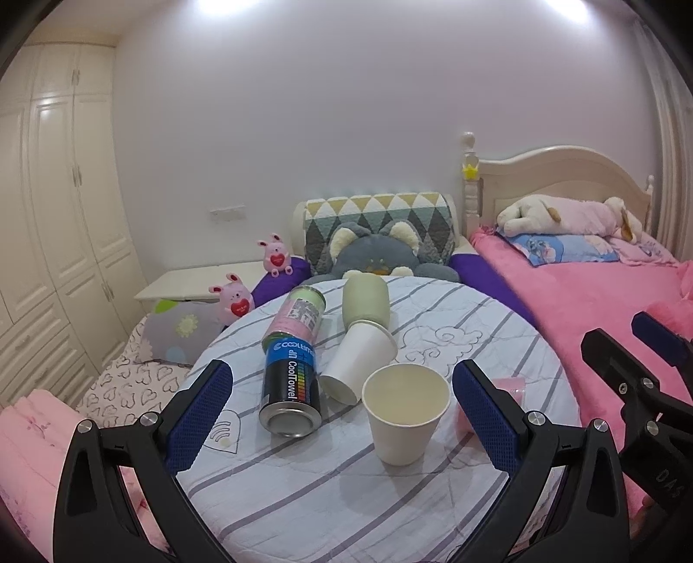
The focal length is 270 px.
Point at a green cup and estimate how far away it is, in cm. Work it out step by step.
Location: (366, 299)
Edge pixels: (342, 302), (389, 299)
Apparent size = √((389 − 342)² + (302 − 299)²) = 47 px
Actual size ≈ 7.2 cm
Distance from the camera = focal length × actual size / apparent size = 270 × 7.2 / 47 = 41.4 cm
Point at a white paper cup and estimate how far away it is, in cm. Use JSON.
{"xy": [357, 360], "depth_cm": 28.5}
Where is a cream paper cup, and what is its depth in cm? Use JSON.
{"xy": [405, 412], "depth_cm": 22.0}
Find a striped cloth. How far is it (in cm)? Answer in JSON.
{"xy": [329, 498], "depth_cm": 18.3}
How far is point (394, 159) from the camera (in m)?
1.13
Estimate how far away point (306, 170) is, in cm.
121.1
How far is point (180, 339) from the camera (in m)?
0.99
